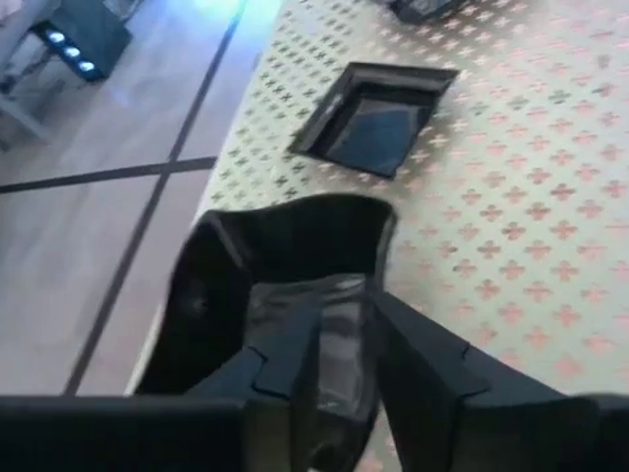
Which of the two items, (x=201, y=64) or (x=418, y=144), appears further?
(x=201, y=64)

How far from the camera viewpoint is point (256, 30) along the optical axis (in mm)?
2281

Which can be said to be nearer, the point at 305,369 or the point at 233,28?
the point at 305,369

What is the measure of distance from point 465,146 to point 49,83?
12.900ft

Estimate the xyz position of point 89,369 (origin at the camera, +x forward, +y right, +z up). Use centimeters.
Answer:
(148.3, -80.0, -47.3)

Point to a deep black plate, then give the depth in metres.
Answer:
(281, 281), 0.182 metres

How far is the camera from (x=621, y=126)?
6.20 inches

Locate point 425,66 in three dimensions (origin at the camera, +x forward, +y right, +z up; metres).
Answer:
(0.217, 0.056, 0.086)

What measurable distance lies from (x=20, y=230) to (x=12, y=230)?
0.087 metres

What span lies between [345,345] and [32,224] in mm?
2560

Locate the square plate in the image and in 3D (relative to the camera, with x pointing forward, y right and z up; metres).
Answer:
(378, 119), at (0.208, 0.031, 0.057)

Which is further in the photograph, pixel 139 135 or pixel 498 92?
pixel 139 135

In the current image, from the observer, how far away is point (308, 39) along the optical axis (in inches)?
10.63

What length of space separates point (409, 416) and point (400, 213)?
112 mm

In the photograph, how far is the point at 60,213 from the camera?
7.052ft

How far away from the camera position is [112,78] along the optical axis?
9.216ft

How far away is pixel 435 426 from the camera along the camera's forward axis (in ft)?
0.217

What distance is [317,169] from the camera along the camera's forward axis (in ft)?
0.703

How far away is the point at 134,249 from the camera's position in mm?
1716
